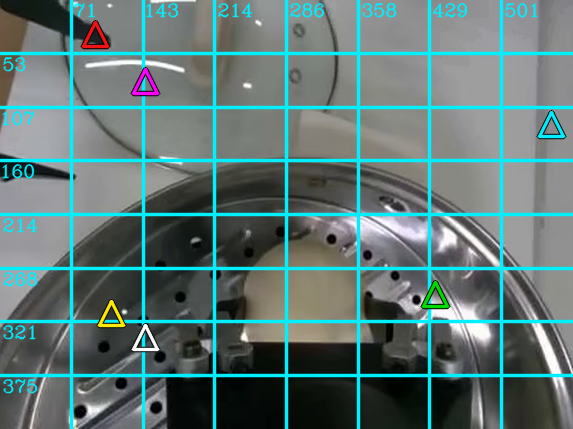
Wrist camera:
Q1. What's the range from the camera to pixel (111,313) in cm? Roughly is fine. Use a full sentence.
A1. Pixel (111,313) lies at roughly 22 cm from the camera.

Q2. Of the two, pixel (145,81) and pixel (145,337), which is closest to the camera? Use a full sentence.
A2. Between pixel (145,81) and pixel (145,337), the one closer to the camera is pixel (145,337).

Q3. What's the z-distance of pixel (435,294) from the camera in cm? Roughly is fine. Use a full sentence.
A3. The range from the camera to pixel (435,294) is 25 cm.

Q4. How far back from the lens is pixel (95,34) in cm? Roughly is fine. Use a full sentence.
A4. In camera coordinates, pixel (95,34) has a depth of 24 cm.

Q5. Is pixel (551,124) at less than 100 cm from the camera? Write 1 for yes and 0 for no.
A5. 1

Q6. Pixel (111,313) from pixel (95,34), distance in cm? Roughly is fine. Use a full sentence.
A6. Measured point to point, pixel (111,313) and pixel (95,34) are 18 cm apart.

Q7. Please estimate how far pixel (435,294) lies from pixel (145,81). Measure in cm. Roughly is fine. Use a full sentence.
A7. The straight-line distance between pixel (435,294) and pixel (145,81) is 34 cm.

